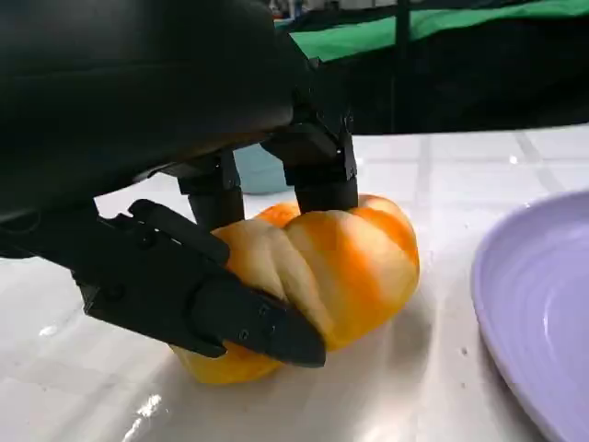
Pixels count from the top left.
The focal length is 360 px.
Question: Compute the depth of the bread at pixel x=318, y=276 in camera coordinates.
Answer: Looks like 12.2 cm.

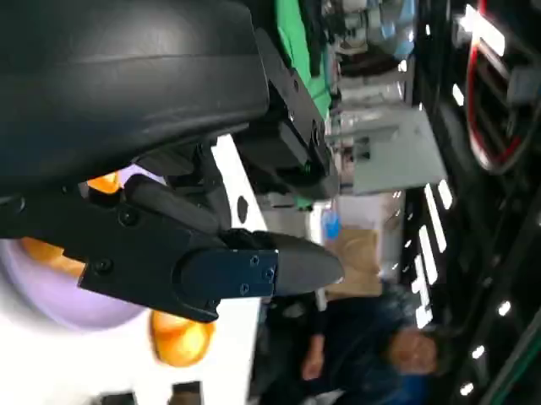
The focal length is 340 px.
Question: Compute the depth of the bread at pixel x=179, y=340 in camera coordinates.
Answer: Looks like 35.9 cm.

